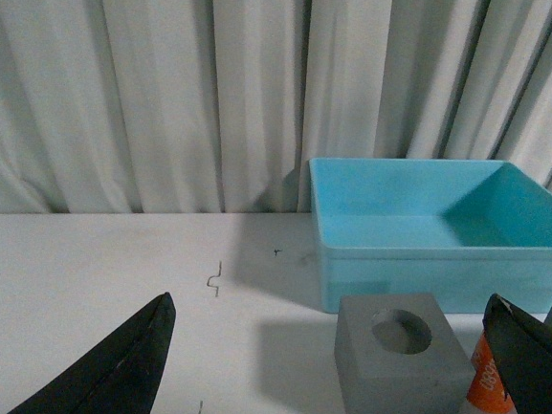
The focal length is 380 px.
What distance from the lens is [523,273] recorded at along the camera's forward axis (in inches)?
15.56

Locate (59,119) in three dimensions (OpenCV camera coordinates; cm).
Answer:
(-29.8, -12.1, 53.5)

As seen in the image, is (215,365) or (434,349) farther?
(215,365)

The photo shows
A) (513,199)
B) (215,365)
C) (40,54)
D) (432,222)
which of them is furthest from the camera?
(432,222)

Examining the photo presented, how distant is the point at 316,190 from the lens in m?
0.48

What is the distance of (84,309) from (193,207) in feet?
0.78

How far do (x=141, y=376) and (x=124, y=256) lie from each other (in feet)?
1.61

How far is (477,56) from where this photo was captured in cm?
51.3

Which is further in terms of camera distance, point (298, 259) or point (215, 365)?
point (298, 259)

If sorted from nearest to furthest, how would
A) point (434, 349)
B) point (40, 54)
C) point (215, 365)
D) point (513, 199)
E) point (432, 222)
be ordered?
point (434, 349) → point (215, 365) → point (40, 54) → point (513, 199) → point (432, 222)

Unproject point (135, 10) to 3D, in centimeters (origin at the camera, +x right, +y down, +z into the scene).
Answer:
(-16.8, -23.5, 46.5)

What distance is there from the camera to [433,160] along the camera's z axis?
583mm

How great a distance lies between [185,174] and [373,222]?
0.31 metres

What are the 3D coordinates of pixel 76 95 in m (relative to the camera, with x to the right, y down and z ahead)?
(-0.266, -0.149, 0.517)

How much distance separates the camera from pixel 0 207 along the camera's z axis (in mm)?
627

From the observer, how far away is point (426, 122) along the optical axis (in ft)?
1.84

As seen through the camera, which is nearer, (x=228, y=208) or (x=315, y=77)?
(x=315, y=77)

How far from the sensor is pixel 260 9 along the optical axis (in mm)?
466

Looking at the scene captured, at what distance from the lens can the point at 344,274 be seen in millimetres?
399

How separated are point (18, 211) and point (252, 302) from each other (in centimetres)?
44.4

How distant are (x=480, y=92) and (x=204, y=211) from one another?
45.6 cm

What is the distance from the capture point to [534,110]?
54.1 cm

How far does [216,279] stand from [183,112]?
237 mm
